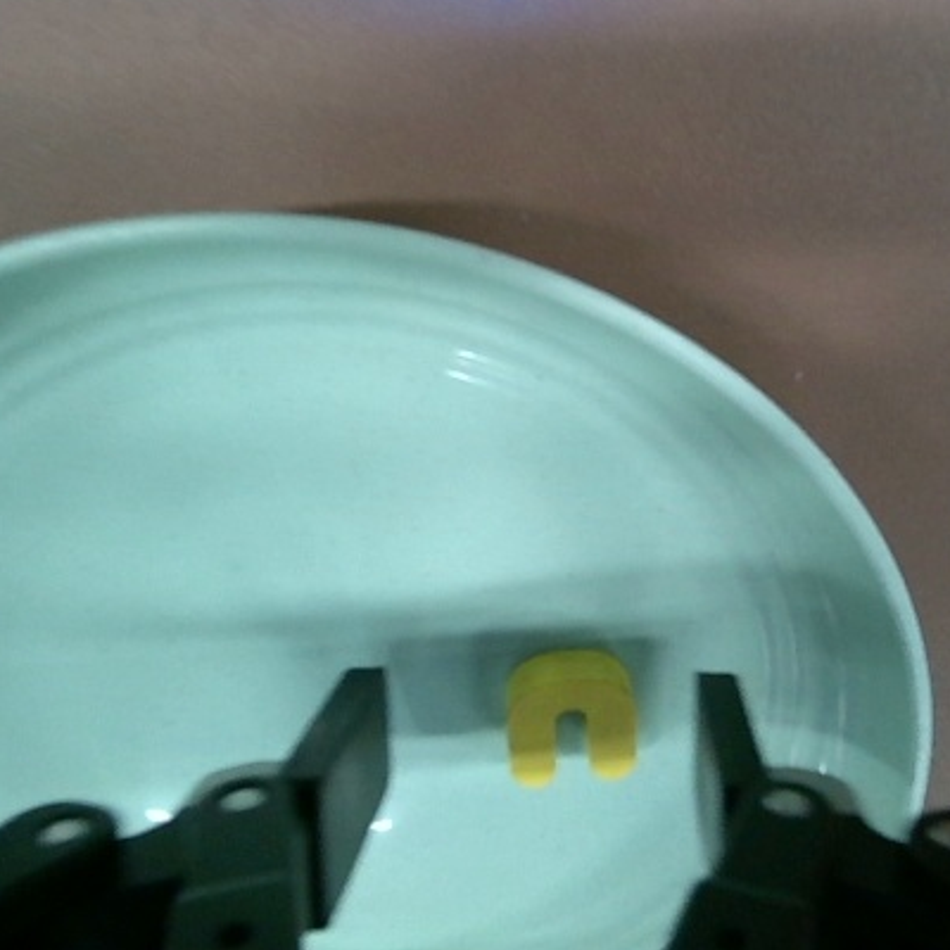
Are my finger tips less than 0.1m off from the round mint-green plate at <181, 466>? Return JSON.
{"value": true}
